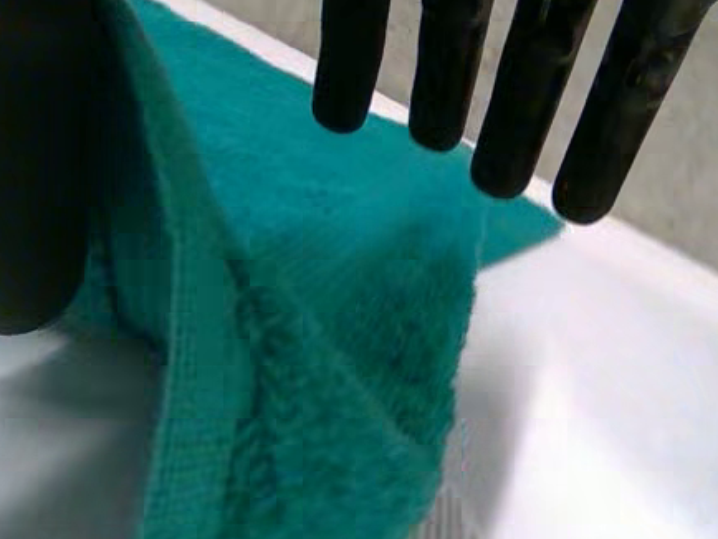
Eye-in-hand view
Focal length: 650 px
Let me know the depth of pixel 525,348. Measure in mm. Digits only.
233
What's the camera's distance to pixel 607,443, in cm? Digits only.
19.8
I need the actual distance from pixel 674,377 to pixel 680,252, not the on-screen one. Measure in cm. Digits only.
31.4
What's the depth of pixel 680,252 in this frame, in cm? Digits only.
54.5
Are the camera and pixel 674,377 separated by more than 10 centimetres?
yes
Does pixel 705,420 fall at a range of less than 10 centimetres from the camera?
no
